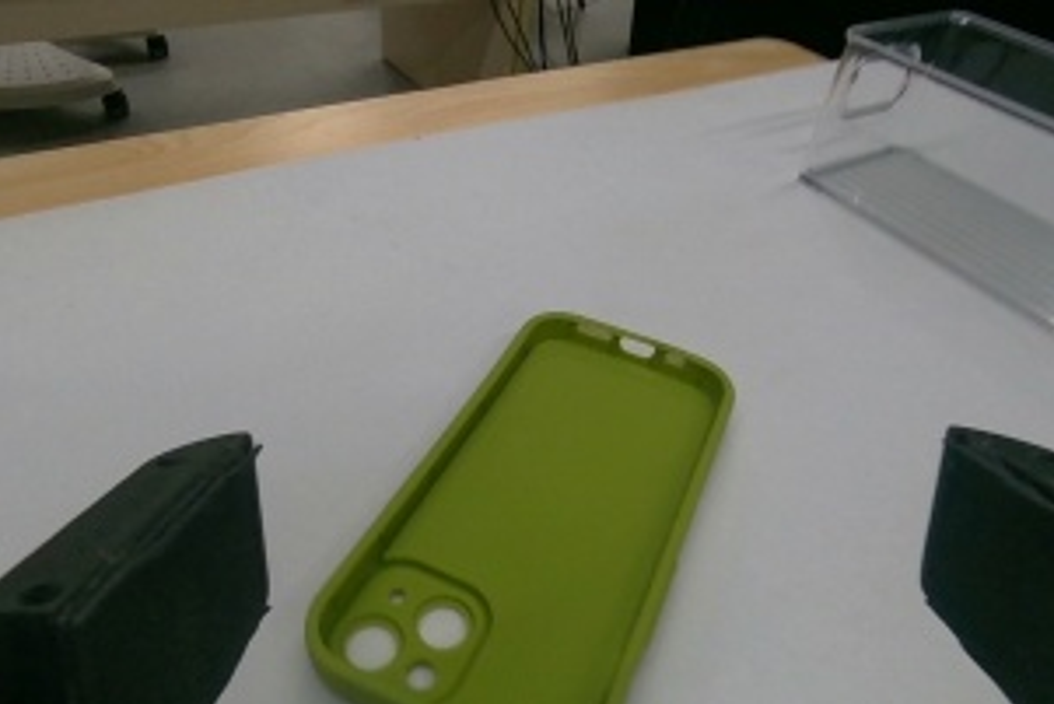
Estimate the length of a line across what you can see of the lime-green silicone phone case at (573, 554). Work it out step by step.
True size ≈ 7.7 cm
Opposite edges: (411, 473), (662, 598)
Size in pixels = √((662 - 411)² + (598 - 473)²) = 280 px
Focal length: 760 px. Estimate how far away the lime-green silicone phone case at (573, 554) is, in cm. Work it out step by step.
Distance = focal length × true size / size in pixels = 760 × 7.7 / 280 = 20.9 cm
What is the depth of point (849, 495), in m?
0.242
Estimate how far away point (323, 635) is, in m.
0.182
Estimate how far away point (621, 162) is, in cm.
39.3
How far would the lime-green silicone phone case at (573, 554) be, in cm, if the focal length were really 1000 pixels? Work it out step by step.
Distance = focal length × true size / size in pixels = 1000 × 7.7 / 280 = 27.5 cm
